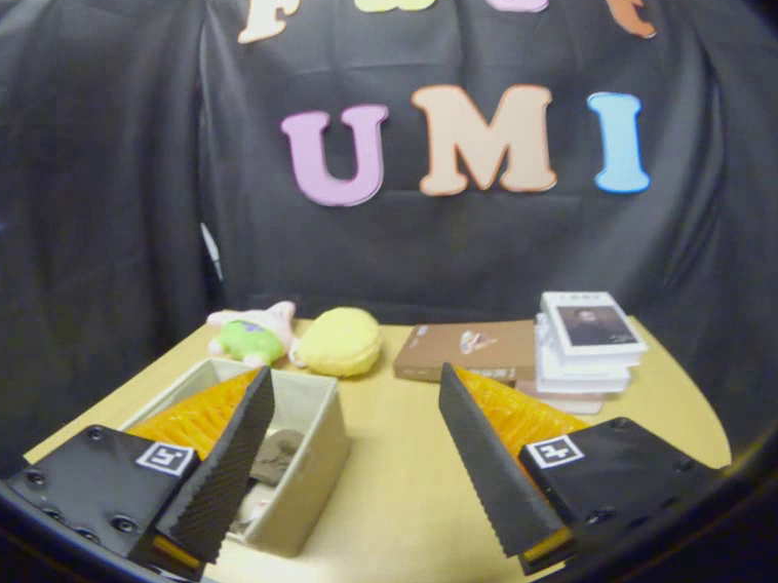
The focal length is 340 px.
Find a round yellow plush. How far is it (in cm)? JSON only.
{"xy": [340, 337], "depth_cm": 59.6}
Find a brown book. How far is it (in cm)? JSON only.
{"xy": [487, 347], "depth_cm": 56.9}
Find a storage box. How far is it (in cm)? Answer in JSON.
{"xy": [308, 409], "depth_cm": 39.4}
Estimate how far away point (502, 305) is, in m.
0.88
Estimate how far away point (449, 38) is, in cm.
72.9
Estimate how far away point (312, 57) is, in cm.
85.7
